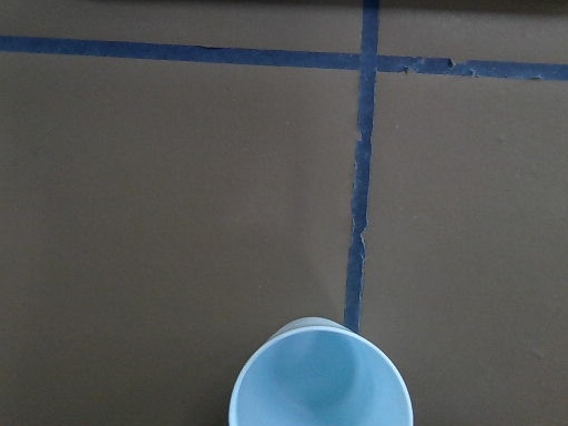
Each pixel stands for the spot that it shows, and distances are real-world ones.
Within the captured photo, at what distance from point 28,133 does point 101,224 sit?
72 millimetres

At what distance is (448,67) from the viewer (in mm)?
303

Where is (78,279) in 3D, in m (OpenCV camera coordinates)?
(-0.123, 0.039, 0.304)

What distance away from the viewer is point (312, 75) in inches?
11.98

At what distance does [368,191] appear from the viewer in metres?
0.30

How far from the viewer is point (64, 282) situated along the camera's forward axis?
304 mm

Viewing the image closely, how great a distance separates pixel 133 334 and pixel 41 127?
0.14 m

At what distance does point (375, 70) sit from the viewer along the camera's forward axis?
304mm

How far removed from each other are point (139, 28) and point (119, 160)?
0.08 m

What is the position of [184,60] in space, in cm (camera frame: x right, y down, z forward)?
(-6.0, -9.2, 30.6)

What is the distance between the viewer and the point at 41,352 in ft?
0.99

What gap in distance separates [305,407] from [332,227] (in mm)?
102

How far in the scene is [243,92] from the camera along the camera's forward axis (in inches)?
12.00

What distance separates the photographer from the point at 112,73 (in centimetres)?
30.6

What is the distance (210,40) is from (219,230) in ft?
0.38

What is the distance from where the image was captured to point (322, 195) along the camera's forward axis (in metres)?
0.30

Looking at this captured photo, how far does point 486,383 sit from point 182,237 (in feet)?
0.64

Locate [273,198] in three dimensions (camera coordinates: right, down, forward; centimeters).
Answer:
(-0.6, -0.9, 30.3)
